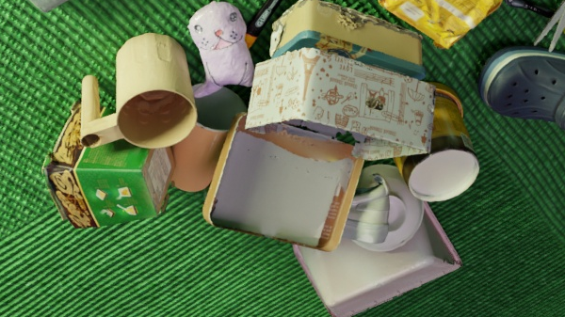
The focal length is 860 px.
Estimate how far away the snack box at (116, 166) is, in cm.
97.2
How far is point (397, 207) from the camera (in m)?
1.11
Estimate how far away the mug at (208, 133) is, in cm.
103.1
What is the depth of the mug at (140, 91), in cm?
94.3
